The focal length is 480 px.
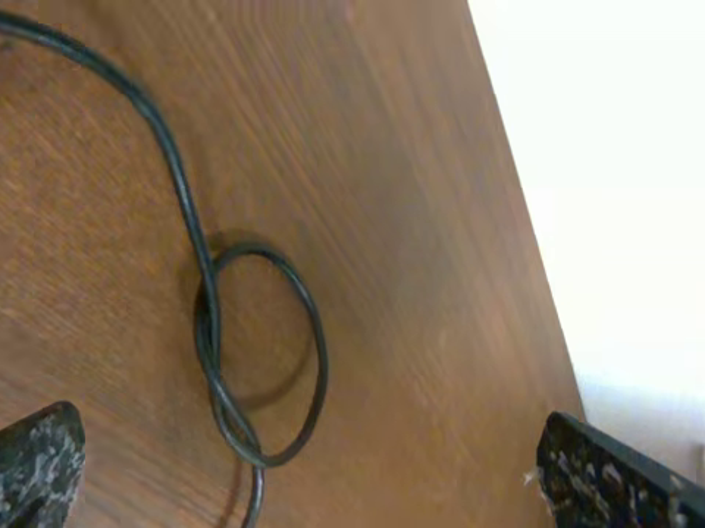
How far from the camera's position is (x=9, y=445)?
6.9cm

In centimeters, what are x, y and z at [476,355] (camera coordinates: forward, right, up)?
(44.3, 11.2, -8.4)

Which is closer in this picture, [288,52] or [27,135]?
[27,135]

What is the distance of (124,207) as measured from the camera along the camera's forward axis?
0.185m

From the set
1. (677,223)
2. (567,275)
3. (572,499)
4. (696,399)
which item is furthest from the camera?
(696,399)

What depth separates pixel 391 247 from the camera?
0.330 meters

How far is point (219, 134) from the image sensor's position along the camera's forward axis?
8.61 inches

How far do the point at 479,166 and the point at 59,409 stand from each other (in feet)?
1.301

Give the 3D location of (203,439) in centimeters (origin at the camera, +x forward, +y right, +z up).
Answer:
(21.9, -7.0, -8.3)

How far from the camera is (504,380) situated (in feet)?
1.634

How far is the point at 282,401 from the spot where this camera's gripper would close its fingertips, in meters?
0.171

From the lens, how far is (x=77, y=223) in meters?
0.172

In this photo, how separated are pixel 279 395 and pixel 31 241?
0.144m

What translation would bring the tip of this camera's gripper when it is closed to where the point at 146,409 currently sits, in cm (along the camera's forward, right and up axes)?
(10.1, -8.0, -2.8)

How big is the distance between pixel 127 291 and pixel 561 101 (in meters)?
0.379

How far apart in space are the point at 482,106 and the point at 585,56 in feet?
0.276

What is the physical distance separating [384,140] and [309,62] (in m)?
0.077

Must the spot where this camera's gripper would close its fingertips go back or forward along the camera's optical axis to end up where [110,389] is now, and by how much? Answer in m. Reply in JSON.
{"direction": "forward", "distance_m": 0.089}

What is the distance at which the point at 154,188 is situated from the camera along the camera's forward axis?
195 mm

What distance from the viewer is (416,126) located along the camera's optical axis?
0.347m

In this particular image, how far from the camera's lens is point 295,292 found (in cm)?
26.2

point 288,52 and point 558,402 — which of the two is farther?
point 558,402

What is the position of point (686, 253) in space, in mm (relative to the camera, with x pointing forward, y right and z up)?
(464, 312, 10)

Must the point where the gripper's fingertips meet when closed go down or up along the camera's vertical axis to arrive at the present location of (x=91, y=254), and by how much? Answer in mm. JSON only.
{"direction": "up", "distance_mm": 38}

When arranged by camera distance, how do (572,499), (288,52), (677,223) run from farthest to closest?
(677,223) > (288,52) > (572,499)

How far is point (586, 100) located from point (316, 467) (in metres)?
0.353
